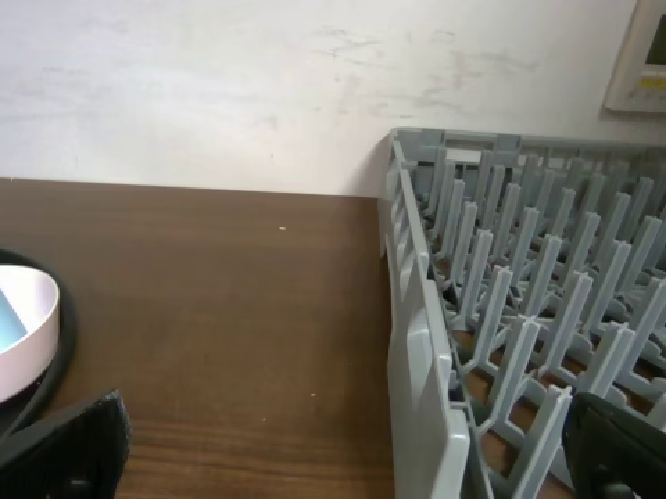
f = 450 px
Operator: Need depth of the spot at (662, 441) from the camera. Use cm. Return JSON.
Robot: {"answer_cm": 7.0}
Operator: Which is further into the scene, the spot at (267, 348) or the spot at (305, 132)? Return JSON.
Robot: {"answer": "spot at (305, 132)"}
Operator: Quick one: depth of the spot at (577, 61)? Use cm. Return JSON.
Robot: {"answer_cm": 52.6}
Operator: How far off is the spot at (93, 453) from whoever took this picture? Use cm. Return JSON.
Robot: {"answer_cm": 8.4}
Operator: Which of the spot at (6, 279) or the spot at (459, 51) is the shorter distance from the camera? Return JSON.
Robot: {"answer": "spot at (6, 279)"}
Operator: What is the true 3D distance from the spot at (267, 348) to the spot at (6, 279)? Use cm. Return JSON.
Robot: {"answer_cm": 20.3}
